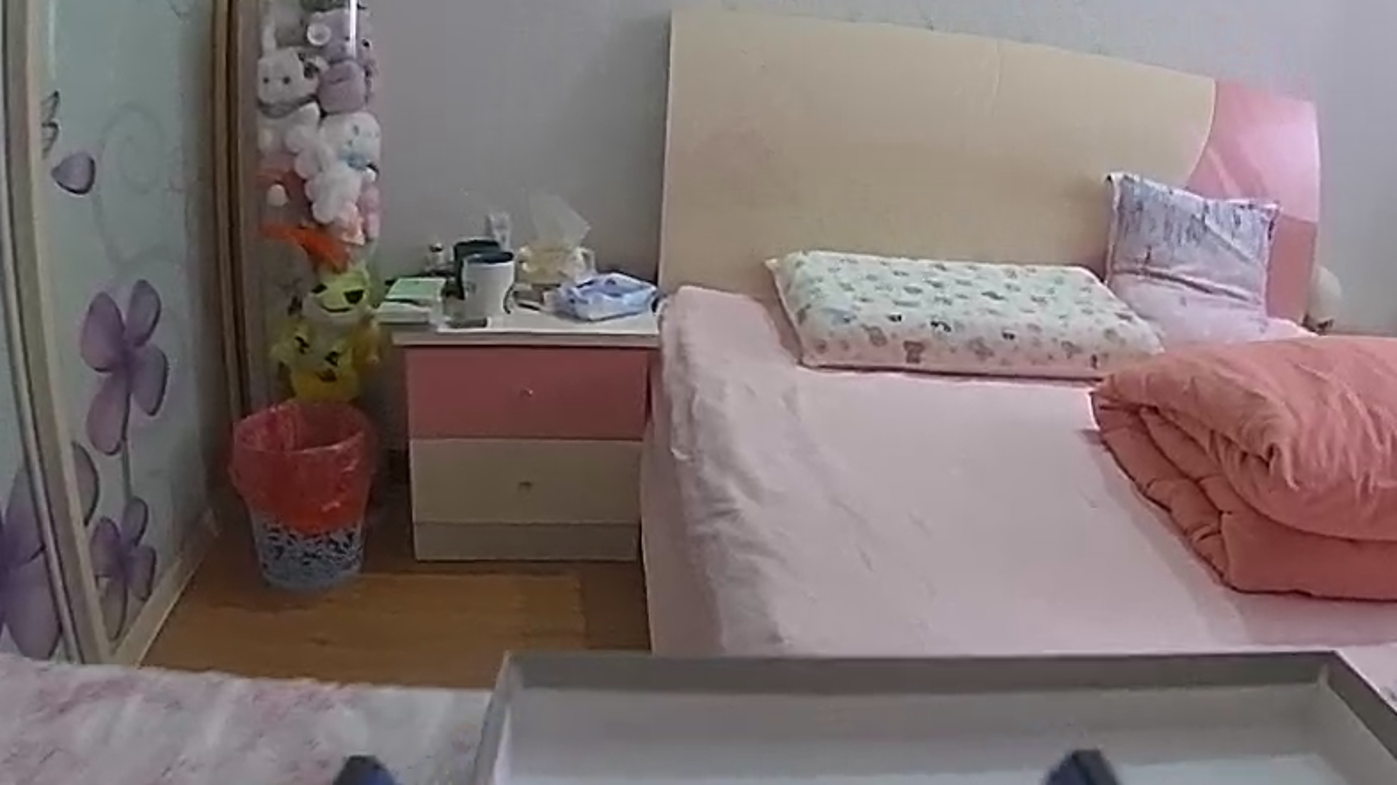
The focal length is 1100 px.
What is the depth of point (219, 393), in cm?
206.0
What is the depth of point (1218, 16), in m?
2.11
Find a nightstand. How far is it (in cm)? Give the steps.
Location: (528, 412)
Edge pixels: (524, 309), (527, 558)
Span in the image = sqrt((527 - 524)^2 + (558 - 309)^2) = 249 px
Real span ≈ 46.4 cm
Depth = focal length * real span / span in the image = 1100 * 46.4 / 249 = 205.0 cm
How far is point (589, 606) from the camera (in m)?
1.91
